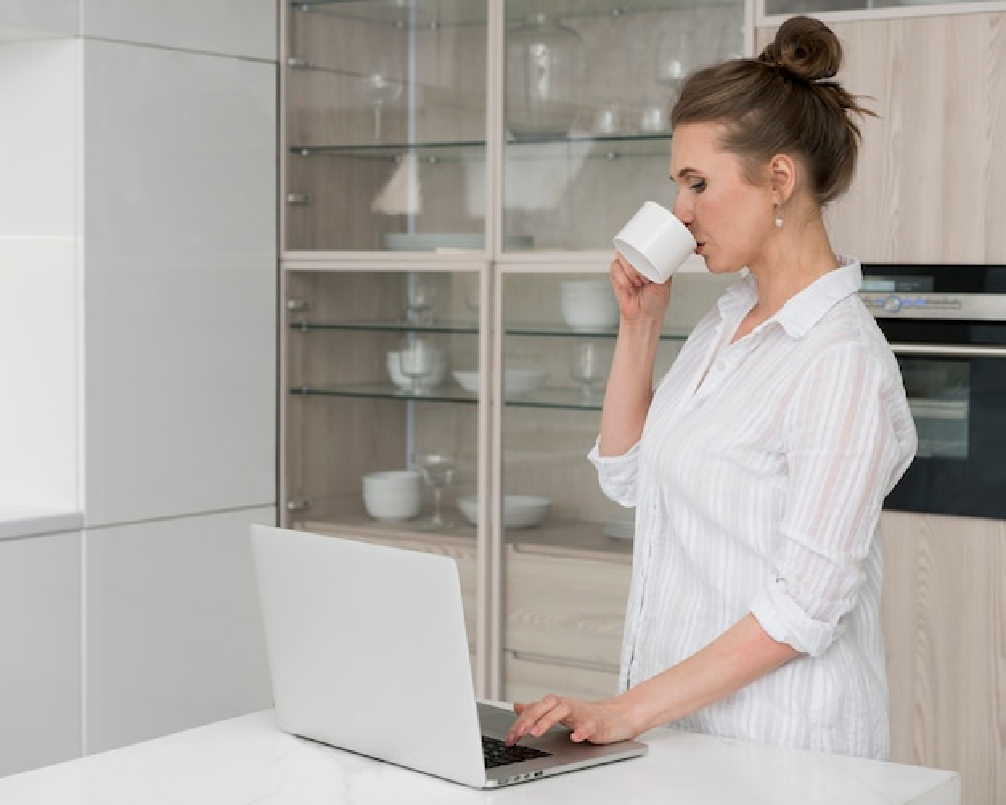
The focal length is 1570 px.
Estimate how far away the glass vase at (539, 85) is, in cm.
342.8
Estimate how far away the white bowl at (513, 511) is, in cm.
350.6
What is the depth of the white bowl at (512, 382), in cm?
347.9
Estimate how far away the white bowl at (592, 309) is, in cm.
341.4
